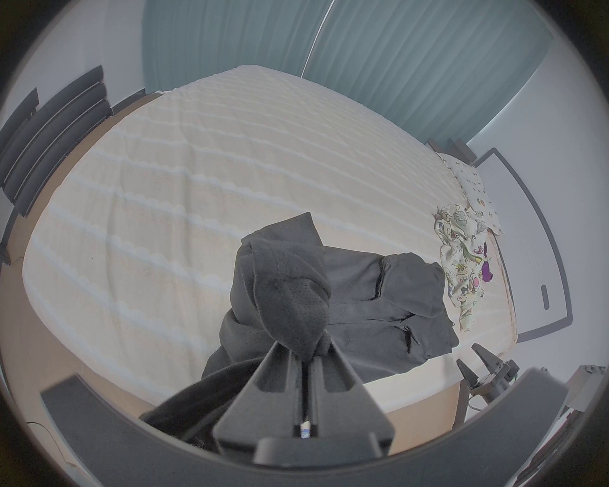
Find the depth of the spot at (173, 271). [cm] Estimated at 17.5 cm.
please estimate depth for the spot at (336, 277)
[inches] Around 9.5 in.
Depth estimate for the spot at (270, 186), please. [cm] 28.1 cm or so.
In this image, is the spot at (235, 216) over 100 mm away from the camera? yes
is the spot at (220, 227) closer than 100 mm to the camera no
